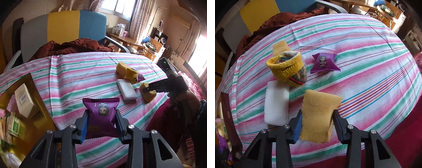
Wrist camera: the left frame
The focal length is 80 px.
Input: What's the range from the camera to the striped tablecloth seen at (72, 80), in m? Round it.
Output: ~0.28 m
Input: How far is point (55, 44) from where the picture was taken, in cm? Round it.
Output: ~46 cm
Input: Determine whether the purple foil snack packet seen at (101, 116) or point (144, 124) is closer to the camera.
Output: the purple foil snack packet seen at (101, 116)
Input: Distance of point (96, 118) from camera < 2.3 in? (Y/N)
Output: N
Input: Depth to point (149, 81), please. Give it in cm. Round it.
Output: ~40 cm
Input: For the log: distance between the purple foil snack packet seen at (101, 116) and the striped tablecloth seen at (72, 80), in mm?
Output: ~223 mm
